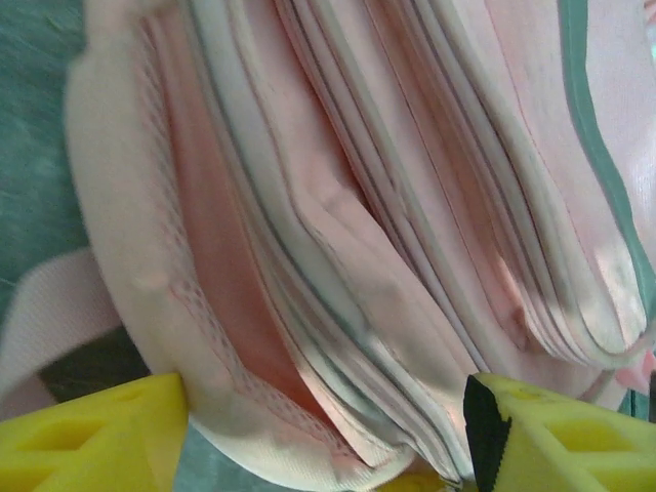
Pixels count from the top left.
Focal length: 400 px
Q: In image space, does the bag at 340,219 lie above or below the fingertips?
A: Above
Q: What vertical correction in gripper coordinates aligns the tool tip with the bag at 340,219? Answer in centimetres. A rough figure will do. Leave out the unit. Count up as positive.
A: 3
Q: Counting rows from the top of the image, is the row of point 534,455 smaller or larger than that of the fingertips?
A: Larger
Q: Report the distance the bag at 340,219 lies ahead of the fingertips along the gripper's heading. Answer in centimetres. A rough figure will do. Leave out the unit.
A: 3
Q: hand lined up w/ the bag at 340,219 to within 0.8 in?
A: No
